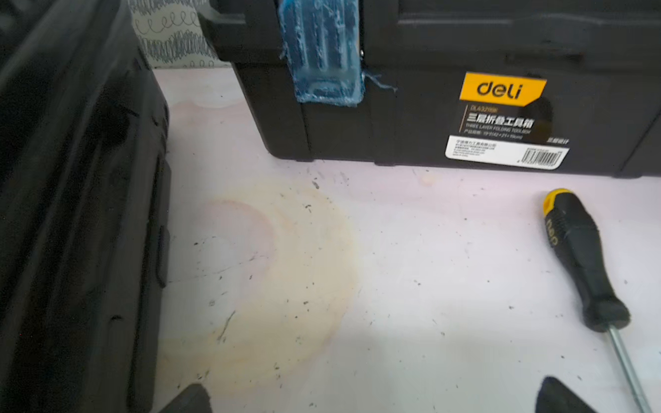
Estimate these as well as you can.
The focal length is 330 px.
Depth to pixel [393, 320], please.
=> approximately 0.193 m
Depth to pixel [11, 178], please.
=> approximately 0.124 m
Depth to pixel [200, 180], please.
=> approximately 0.295 m
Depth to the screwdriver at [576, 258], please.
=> approximately 0.182 m
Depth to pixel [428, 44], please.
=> approximately 0.189 m
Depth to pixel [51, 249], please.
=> approximately 0.134 m
